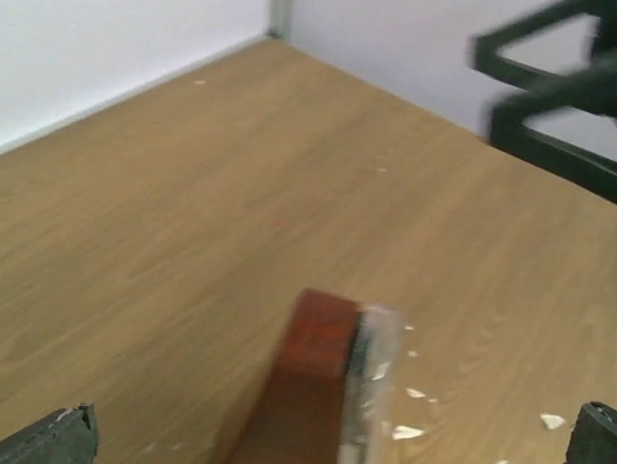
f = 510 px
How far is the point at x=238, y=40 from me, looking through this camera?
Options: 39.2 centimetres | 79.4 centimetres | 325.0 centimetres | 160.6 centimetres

79.4 centimetres

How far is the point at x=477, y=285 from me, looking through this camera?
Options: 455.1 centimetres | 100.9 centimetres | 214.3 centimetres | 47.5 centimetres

47.5 centimetres

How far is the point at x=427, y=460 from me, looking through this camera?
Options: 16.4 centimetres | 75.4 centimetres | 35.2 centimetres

35.2 centimetres

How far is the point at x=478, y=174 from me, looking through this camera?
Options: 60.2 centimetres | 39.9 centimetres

60.2 centimetres

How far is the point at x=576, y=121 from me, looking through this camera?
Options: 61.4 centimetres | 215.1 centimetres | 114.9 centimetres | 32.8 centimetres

61.4 centimetres

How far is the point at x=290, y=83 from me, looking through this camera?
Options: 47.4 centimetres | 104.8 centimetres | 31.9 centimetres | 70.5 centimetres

70.5 centimetres

